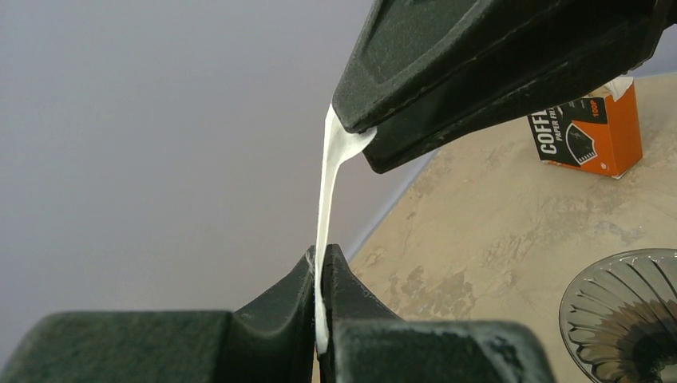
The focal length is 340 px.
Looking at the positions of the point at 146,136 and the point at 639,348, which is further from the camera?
the point at 146,136

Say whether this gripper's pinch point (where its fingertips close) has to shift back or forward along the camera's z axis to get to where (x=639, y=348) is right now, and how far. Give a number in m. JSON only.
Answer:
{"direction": "forward", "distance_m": 0.098}

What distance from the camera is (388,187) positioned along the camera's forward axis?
33.44 inches

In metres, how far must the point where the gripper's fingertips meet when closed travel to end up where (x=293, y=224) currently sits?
0.589

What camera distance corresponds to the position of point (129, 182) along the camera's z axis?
1.842 ft

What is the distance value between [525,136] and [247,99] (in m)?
0.564

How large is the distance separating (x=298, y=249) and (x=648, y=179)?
1.985ft

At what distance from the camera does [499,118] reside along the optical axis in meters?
0.098

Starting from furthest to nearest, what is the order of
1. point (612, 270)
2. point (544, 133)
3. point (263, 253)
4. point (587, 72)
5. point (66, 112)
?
1. point (263, 253)
2. point (544, 133)
3. point (66, 112)
4. point (612, 270)
5. point (587, 72)

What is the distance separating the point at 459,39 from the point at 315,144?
672 millimetres

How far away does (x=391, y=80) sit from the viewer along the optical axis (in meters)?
0.075

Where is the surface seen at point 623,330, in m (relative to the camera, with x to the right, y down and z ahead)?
(0.205, 0.100, 0.249)

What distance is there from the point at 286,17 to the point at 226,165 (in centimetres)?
30.9

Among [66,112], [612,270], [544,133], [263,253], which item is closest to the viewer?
[612,270]

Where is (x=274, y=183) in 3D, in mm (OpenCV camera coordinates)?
(-140, -24, 695)

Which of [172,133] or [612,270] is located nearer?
[612,270]

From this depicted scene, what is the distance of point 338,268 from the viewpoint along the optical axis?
11.5 cm

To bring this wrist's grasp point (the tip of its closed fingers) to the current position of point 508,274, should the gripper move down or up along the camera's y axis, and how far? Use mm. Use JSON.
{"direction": "down", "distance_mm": 95}

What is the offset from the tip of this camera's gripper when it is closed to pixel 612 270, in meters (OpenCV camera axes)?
(0.202, 0.029, 0.097)

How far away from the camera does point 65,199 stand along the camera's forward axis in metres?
0.521

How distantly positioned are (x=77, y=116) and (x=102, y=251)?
216 mm

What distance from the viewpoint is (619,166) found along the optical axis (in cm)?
50.0

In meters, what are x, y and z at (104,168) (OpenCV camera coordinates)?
(-0.381, -0.041, 0.540)

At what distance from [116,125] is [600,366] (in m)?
0.653

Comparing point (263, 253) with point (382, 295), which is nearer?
point (382, 295)

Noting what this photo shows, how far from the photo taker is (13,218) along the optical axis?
1.619 ft

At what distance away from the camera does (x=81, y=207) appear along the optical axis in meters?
0.533
